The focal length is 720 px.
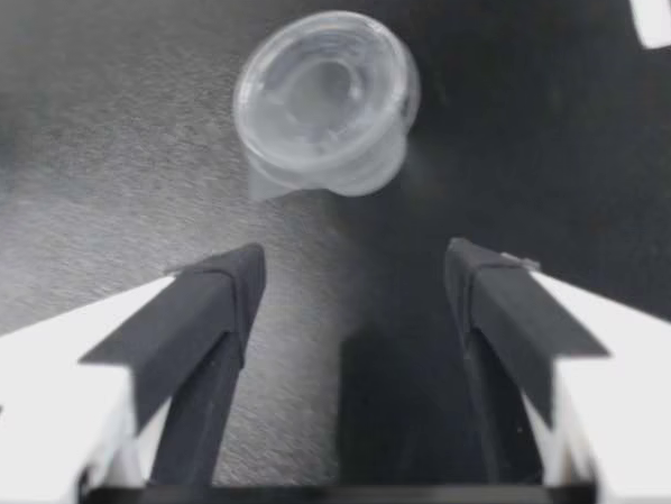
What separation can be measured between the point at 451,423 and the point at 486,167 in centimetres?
5.8

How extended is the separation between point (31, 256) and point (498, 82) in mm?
131

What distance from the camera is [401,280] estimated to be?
16.0 centimetres

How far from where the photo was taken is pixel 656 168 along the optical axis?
150mm

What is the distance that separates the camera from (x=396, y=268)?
6.34 inches

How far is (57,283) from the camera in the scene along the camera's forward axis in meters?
0.19

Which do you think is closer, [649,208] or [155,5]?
[649,208]

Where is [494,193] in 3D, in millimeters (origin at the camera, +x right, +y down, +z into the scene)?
(35, -13, 160)

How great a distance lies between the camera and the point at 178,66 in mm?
205

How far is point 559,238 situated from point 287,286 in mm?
62

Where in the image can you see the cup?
(327, 93)

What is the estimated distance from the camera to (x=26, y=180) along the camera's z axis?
0.680ft

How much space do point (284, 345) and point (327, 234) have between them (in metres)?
0.03

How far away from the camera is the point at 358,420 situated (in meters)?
0.15

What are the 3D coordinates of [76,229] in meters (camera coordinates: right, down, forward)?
(-0.070, -0.006, 0.194)

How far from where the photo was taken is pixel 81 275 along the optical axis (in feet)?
0.62

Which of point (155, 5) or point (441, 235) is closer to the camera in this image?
point (441, 235)
